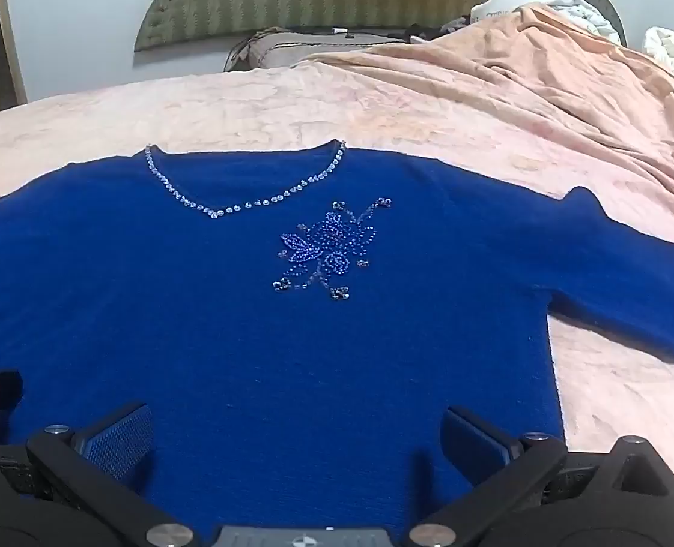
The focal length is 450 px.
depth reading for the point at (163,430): 173 mm.
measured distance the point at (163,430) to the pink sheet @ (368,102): 465 mm.
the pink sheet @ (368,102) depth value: 528 mm.
